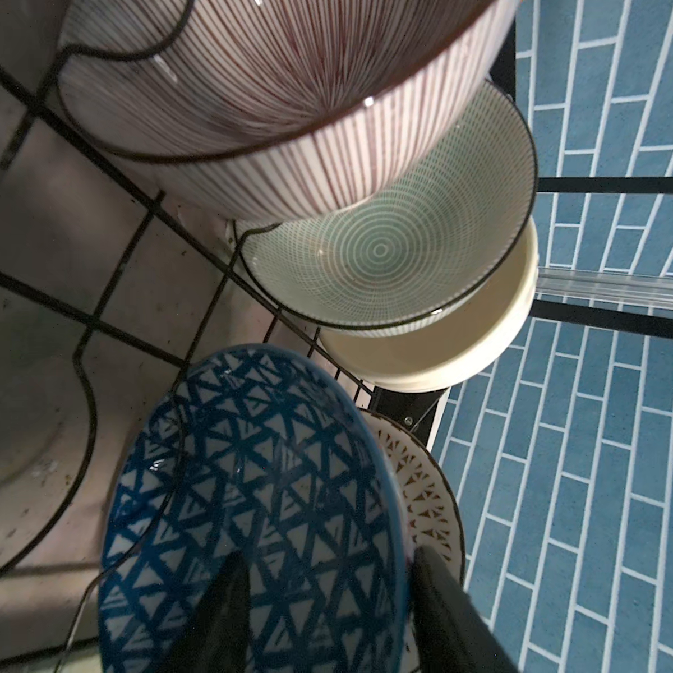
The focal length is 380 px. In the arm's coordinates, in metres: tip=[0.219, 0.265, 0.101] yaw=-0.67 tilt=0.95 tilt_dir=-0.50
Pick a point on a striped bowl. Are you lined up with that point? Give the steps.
Striped bowl: at (295, 101)
Going straight down, the gripper lands at: (133, 450)
Error right in the image ≈ 0.054 m
Error up in the image ≈ 0.112 m
Image right, in the arm's axes = (cos(yaw), sin(yaw)) = (cos(-0.67), sin(-0.67)) = (0.784, -0.621)
Image up, in the arm's axes = (-sin(yaw), cos(yaw)) = (0.621, 0.784)
Move = error right · image right + error up · image up = 0.054 · (0.784, -0.621) + 0.112 · (0.621, 0.784) = (0.112, 0.054) m
Target = tip + move = (0.219, 0.265) + (0.112, 0.054) = (0.331, 0.319) m
Length of the move = √(0.112² + 0.054²) = 0.124 m
Lined up (within 0.02 m)? 0.124 ≥ 0.02, so no
